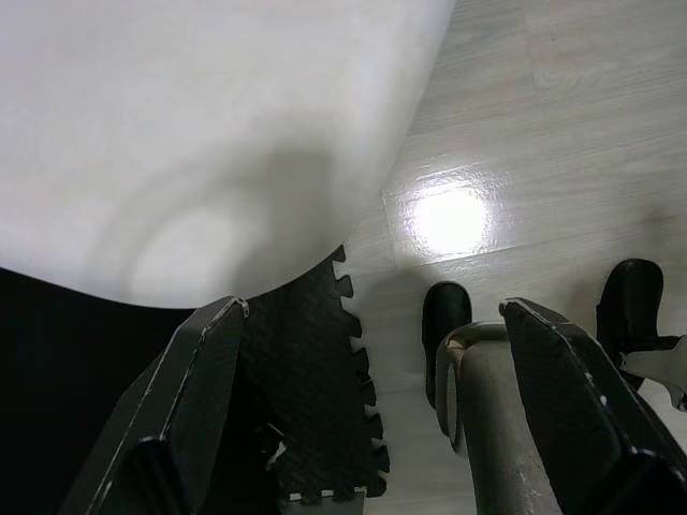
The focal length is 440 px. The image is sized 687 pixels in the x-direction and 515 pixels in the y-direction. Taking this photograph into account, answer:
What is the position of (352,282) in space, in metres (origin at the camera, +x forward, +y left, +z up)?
(0.671, -0.007, -0.041)

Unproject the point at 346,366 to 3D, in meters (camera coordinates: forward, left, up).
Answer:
(0.662, 0.003, -0.168)

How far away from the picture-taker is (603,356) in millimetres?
80

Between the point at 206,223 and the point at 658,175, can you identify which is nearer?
the point at 206,223

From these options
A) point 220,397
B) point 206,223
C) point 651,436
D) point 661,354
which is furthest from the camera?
point 661,354

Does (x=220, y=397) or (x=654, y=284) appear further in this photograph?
(x=654, y=284)

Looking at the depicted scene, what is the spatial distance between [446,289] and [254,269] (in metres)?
0.481

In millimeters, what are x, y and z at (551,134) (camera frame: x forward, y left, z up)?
(620, -289, 173)

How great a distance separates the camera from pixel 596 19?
1.939 ft

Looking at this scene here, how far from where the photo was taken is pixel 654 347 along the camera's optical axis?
0.543m

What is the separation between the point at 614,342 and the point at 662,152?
269mm

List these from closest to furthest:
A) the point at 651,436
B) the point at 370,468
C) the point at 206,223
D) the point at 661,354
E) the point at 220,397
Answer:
the point at 651,436 → the point at 220,397 → the point at 206,223 → the point at 661,354 → the point at 370,468

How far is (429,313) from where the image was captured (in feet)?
2.118

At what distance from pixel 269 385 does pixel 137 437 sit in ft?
2.070

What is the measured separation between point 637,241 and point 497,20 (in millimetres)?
368

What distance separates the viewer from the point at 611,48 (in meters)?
0.594

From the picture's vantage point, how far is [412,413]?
0.672 meters

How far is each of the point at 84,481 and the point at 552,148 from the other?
674mm

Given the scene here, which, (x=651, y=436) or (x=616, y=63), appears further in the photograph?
(x=616, y=63)

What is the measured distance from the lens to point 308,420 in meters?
0.664

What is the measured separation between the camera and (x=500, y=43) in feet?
2.010

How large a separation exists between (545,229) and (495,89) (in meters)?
0.214

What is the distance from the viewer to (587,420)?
0.244 feet
